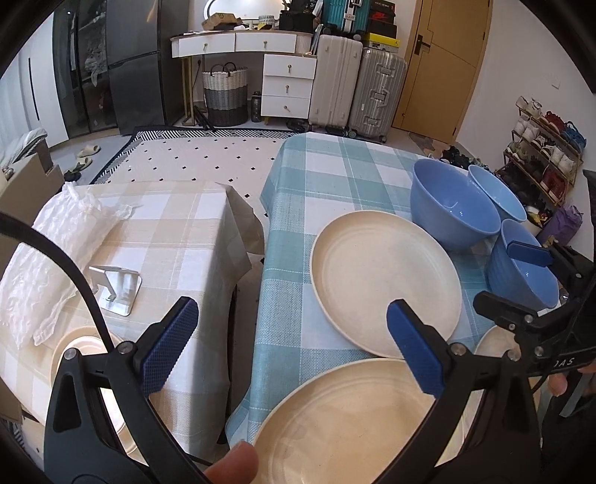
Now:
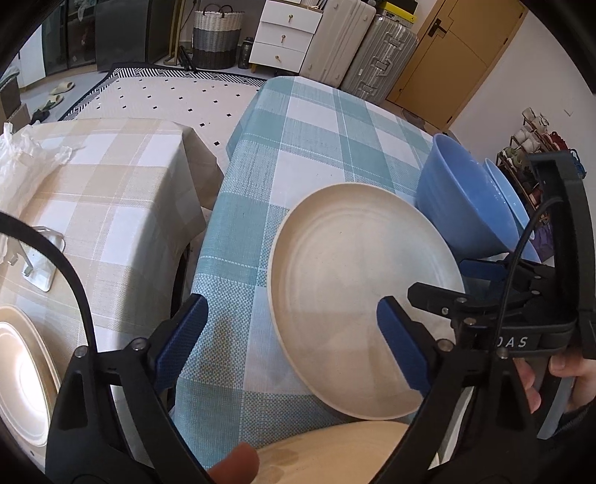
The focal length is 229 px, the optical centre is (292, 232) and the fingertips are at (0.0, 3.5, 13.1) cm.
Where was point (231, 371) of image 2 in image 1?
[292, 335]
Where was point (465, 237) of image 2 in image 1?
[451, 235]
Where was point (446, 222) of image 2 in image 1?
[433, 226]
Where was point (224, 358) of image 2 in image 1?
[287, 327]
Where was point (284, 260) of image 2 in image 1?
[319, 266]
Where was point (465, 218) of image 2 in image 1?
[446, 221]
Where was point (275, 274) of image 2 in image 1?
[315, 275]
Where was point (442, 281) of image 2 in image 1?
[443, 273]
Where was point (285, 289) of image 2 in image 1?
[323, 285]
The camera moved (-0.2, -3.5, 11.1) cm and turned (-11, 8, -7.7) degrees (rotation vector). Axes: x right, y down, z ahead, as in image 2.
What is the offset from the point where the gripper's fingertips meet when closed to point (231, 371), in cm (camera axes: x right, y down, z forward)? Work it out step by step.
In image 1: (292, 335)
Lens distortion: too large to triangulate
Depth by eye ~ 13.9 cm
Right of the camera ~ -4.4 cm
Down from the camera ~ 10.1 cm
From the fingertips = (right, down, depth) - fingertips = (-4.4, 10.1, 13.9) - (0.0, 3.5, 13.1) = (-4.4, 6.6, 0.8) cm
If I closed now, would that point be between the fingertips? no
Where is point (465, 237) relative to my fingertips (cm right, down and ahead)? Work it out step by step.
In image 1: (451, 235)
Lens distortion: too large to triangulate
Depth by eye ~ 20.5 cm
Right of the camera ~ 19.7 cm
Down from the camera ~ 0.6 cm
From the fingertips = (right, down, depth) - fingertips = (19.7, 0.6, 20.5) - (0.0, 3.5, 13.1) = (19.7, -2.9, 7.4) cm
If I closed now, would that point be between the fingertips? no
